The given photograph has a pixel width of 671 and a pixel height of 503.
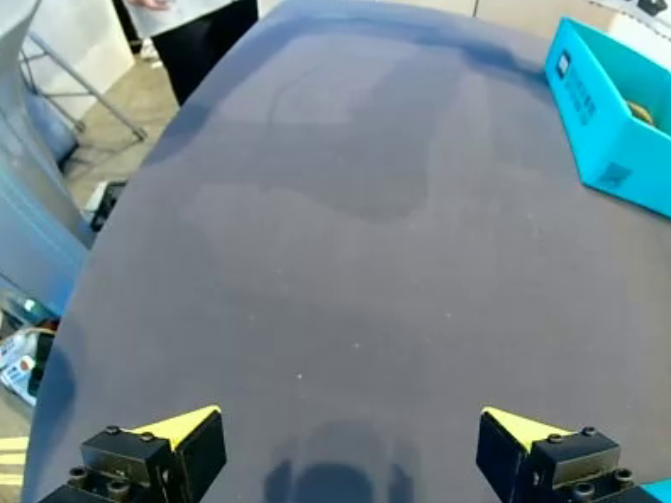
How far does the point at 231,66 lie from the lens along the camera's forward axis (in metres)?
0.595

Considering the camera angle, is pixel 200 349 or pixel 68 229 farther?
pixel 68 229

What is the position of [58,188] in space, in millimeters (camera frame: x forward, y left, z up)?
(606, 611, 154)

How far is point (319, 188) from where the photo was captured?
1.385 feet

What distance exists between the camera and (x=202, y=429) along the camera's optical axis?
0.093 m

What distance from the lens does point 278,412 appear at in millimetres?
293

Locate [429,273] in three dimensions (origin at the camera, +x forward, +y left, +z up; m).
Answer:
(0.360, -0.097, -0.022)

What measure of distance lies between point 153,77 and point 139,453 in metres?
2.689

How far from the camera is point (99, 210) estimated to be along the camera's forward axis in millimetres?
962

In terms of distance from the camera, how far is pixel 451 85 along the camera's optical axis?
1.781ft

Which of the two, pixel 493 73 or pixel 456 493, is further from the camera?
pixel 493 73

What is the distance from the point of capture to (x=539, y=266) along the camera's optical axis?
14.17 inches

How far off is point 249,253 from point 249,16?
0.897m

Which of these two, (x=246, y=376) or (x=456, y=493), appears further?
(x=246, y=376)

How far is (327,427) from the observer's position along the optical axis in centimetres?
28.5

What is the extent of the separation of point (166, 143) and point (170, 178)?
0.084m

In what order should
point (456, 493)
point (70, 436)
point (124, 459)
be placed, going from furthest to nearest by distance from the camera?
point (70, 436)
point (456, 493)
point (124, 459)

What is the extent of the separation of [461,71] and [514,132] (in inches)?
7.02

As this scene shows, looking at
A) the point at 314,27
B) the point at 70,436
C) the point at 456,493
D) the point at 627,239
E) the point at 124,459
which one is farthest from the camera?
the point at 314,27

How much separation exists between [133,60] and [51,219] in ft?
8.019

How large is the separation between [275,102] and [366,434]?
1.562ft

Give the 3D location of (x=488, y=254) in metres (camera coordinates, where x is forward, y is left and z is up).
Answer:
(0.369, -0.169, -0.001)

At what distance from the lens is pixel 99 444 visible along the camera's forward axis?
64mm
